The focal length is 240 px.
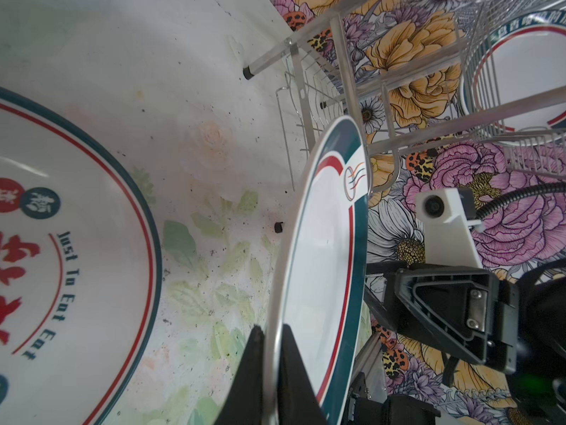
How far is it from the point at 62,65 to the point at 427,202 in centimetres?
33.8

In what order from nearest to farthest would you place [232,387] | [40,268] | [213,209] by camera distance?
[232,387], [40,268], [213,209]

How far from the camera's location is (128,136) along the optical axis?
0.20m

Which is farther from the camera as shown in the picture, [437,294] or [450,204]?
[450,204]

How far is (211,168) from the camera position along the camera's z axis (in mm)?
277

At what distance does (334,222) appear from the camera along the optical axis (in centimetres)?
19.0

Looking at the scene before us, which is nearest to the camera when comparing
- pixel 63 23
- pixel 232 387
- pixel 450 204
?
pixel 232 387

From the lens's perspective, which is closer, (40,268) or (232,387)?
(232,387)

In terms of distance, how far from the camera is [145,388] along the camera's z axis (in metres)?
0.19

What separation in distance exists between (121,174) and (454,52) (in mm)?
872

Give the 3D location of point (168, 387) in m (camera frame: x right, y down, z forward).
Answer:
(-0.099, 0.141, 0.206)

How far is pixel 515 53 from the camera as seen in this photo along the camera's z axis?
386mm

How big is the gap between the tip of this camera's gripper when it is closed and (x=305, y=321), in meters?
0.07

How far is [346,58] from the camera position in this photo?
0.28 m

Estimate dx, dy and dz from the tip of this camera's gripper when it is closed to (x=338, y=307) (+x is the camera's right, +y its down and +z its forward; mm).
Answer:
(50, 25, 105)

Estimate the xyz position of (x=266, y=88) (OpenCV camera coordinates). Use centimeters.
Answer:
(-3.0, -20.1, 40.4)

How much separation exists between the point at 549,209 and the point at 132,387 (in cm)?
85.9

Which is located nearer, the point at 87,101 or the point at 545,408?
the point at 87,101

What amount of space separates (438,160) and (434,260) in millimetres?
580

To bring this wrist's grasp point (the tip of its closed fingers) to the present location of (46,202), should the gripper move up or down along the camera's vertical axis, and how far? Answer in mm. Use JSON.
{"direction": "up", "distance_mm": 54}

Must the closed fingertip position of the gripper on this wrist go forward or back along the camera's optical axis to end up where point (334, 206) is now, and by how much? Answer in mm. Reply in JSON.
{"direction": "forward", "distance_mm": 90}

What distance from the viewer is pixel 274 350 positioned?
0.242ft

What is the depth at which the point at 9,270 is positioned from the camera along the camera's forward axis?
0.416 feet

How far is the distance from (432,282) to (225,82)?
318mm

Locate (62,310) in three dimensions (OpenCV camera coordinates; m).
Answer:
(-0.138, 0.057, 0.144)

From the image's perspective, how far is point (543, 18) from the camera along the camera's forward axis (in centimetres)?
36.7

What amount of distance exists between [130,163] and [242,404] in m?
0.20
